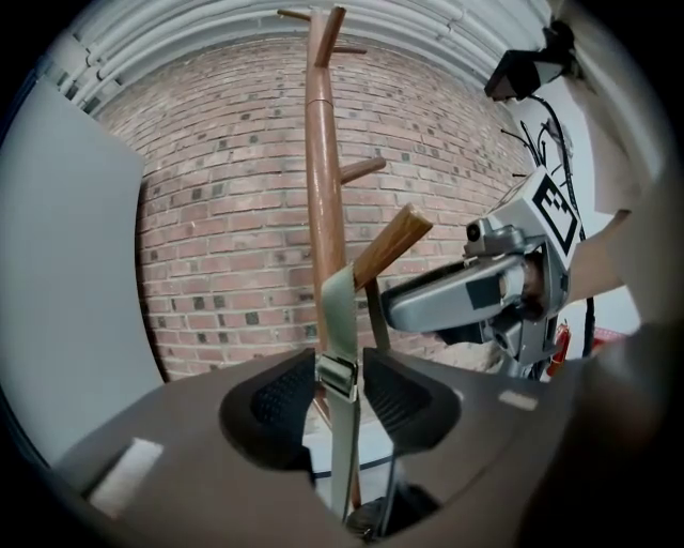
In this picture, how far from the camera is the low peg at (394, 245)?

9.2 centimetres.

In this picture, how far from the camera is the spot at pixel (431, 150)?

52.0 centimetres.

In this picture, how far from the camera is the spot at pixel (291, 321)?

47.0 centimetres.

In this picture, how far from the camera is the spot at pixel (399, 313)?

10.1 centimetres.

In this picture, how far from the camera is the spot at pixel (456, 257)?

56.8 centimetres.

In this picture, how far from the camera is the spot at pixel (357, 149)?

46.6 centimetres.

